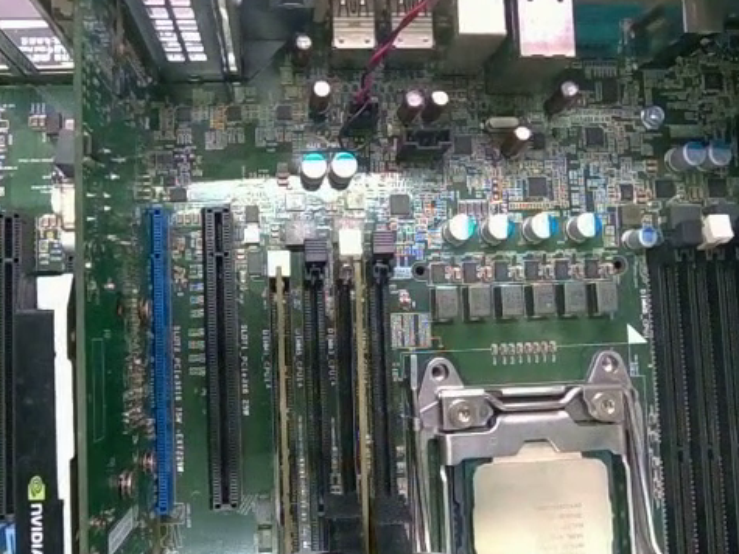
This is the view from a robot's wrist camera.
From the processor socket at column 537, row 489, how far is the spot at column 198, row 38?
6.5 inches

How far back from the lens is the spot at column 727, row 469?
8.1 inches

Report the depth value at the processor socket at column 537, row 489.
7.5 inches

